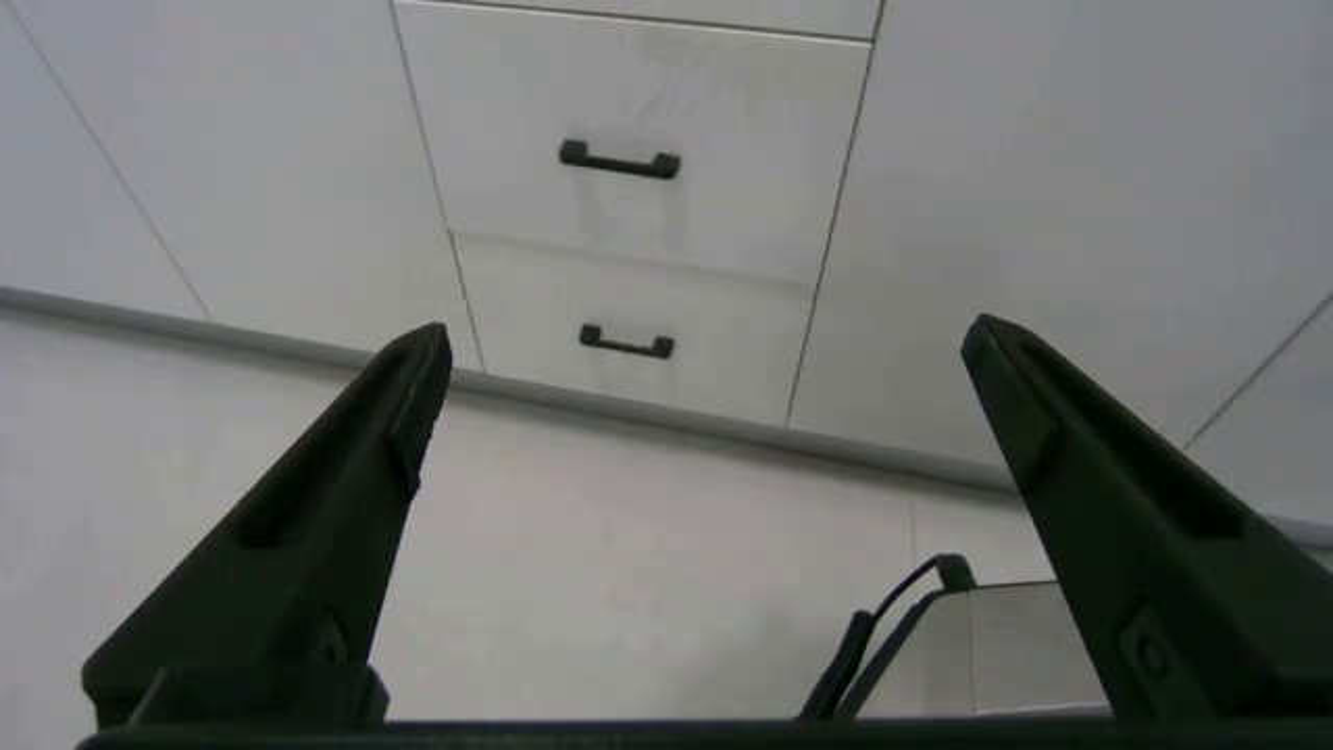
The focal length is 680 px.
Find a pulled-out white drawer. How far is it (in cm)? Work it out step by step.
Location: (669, 336)
Edge pixels: (471, 307), (799, 357)
Size in the image = √((799 − 471)² + (357 − 307)²) = 332 px
Physical size ≈ 35.6 cm
Depth = focal length × physical size / size in the image = 680 × 35.6 / 332 = 72.9 cm
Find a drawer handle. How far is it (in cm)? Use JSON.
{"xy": [663, 165], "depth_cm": 54.7}
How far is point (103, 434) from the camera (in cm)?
86.5
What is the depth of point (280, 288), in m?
0.794
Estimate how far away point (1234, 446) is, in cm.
65.0
